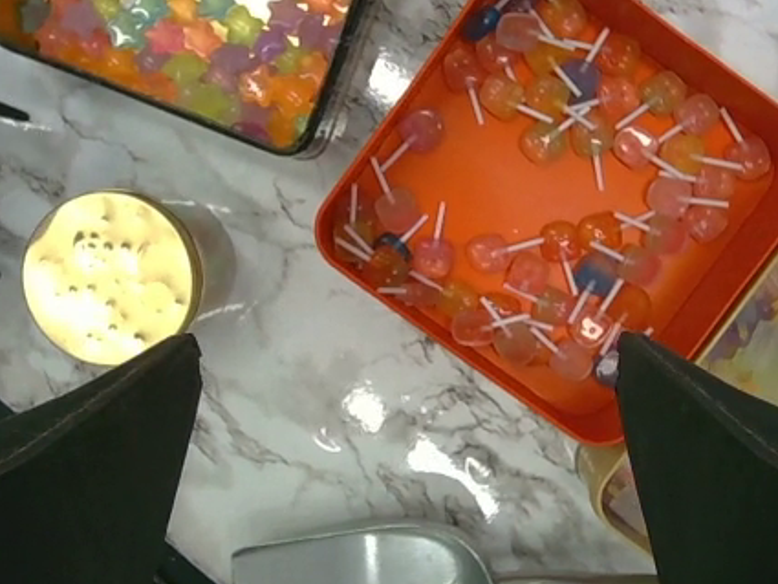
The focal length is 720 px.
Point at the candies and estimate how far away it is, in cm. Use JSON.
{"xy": [257, 107], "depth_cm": 37.6}
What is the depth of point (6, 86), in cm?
39.5
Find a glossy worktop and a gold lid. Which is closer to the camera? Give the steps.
Glossy worktop: at (284, 436), depth ≈ 40.4 cm
Gold lid: at (110, 279), depth ≈ 33.3 cm
Depths: 33.3 < 40.4
Answer: gold lid
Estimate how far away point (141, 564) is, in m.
0.119
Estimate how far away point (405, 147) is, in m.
0.383
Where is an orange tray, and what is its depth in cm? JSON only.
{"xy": [449, 180], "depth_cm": 39.0}
